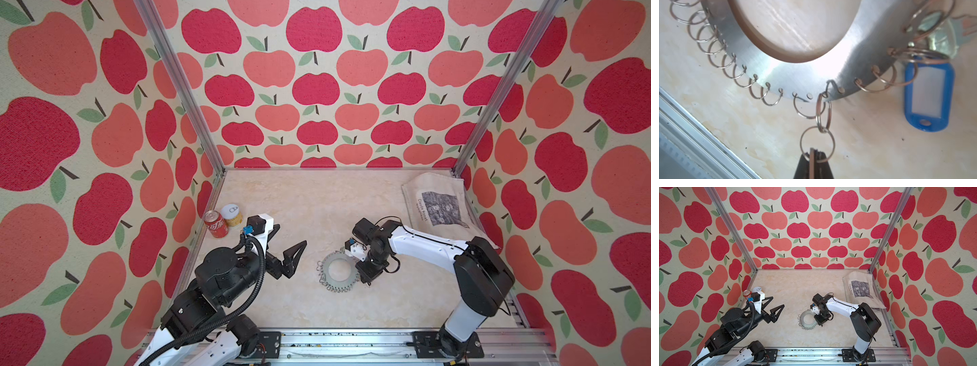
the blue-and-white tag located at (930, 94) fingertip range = 79 mm
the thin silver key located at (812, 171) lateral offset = 1 mm to the right
